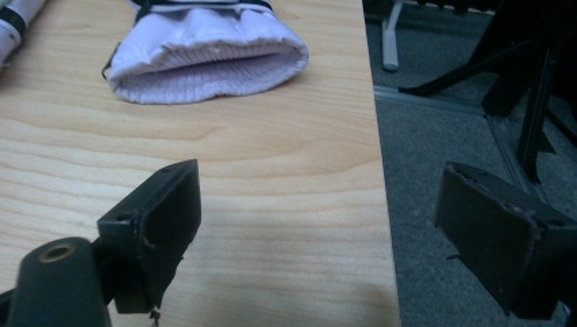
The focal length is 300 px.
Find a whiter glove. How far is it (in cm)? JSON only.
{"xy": [203, 51], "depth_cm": 16.3}
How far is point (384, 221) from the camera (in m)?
0.138
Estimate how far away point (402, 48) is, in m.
1.563
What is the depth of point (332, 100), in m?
0.196
